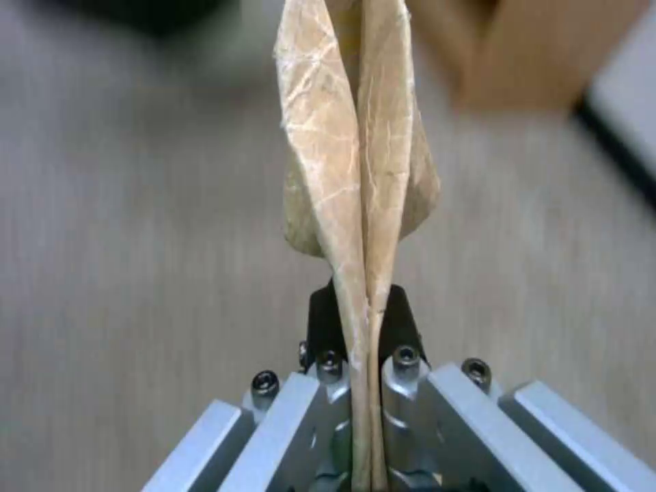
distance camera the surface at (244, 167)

39.4 centimetres

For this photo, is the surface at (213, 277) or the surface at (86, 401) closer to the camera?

the surface at (86, 401)

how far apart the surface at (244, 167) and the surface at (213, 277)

11.9 centimetres

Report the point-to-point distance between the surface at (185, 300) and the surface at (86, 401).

8.9 centimetres

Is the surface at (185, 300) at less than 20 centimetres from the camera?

no

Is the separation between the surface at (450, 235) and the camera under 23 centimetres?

no

